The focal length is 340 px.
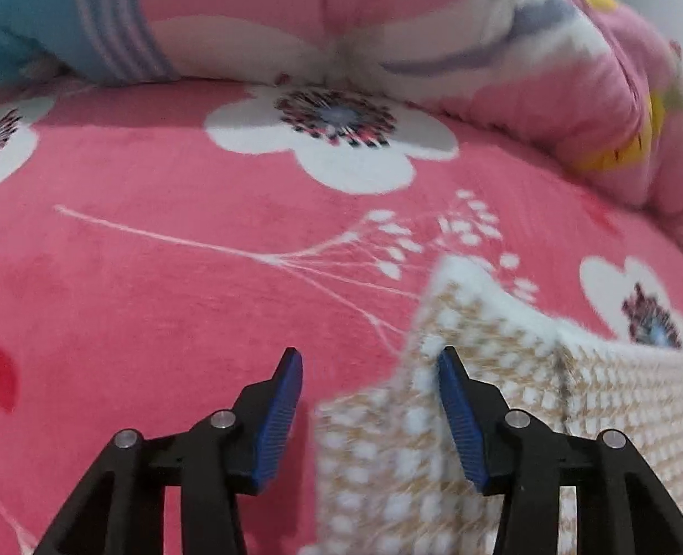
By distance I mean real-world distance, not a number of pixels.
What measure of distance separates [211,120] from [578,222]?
397 mm

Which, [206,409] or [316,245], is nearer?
[206,409]

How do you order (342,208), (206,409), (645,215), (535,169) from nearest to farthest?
(206,409) < (342,208) < (535,169) < (645,215)

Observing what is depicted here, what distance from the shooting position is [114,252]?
0.560ft

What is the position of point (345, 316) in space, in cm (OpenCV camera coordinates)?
(0.2, 2.1, 18.2)

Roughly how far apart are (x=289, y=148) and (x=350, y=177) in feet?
0.195

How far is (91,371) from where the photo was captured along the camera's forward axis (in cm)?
12.7

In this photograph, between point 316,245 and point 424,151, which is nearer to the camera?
point 316,245

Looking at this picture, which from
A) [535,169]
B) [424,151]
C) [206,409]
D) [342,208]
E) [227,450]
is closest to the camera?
[227,450]

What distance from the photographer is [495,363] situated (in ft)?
0.437

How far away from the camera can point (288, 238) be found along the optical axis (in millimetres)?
209

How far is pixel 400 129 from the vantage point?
32.4 centimetres

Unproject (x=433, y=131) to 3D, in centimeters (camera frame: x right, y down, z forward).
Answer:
(9.8, -15.9, 33.5)

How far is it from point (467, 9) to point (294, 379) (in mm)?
332

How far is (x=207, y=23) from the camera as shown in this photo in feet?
0.724

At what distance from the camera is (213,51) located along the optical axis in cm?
25.8

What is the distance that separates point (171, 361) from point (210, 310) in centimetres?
3.4

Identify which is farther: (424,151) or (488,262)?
(424,151)

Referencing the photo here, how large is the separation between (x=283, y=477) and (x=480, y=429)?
8.7cm

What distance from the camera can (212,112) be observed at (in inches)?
11.05

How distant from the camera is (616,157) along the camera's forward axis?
0.319 metres

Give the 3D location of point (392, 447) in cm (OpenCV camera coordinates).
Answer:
(1.8, 6.5, 11.6)

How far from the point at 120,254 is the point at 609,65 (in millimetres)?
503
